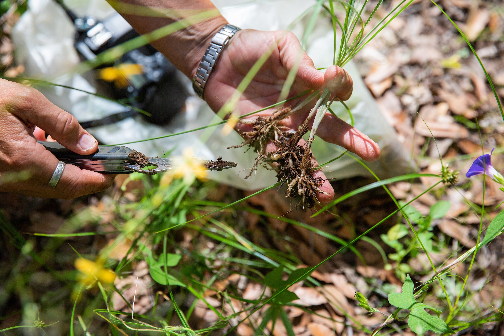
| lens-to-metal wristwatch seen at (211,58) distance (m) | 0.269 |
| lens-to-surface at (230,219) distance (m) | 0.323 |
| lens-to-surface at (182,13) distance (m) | 0.260 |
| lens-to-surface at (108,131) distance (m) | 0.348 |
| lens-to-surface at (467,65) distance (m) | 0.358 |
